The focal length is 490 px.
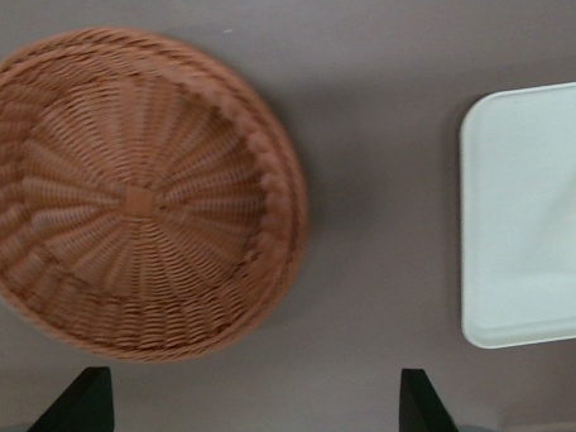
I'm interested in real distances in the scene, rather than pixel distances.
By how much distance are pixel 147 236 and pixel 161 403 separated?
0.212 m

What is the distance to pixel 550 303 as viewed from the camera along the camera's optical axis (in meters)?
0.498

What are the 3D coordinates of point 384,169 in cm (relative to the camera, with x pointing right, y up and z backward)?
(8.8, 4.2, -44.6)

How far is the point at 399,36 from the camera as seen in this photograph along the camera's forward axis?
403mm

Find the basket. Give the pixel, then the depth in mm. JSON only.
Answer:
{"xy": [129, 193], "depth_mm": 443}

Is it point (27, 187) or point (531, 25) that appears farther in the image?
point (27, 187)

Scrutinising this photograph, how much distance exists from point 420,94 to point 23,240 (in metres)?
0.379

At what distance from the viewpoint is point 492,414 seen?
0.555m

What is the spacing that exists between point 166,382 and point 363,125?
1.137 feet

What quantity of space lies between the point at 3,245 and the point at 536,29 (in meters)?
0.493

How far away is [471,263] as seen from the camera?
1.571ft

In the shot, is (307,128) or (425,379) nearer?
(425,379)

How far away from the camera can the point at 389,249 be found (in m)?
0.476

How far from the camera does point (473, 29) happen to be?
1.314 feet

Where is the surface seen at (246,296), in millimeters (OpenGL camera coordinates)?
(-38, -74, -451)

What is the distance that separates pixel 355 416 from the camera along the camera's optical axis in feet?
1.825

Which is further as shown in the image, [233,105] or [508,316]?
[508,316]

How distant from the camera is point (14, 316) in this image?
0.507 meters

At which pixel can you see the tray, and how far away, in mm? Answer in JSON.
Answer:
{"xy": [519, 212], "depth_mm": 459}
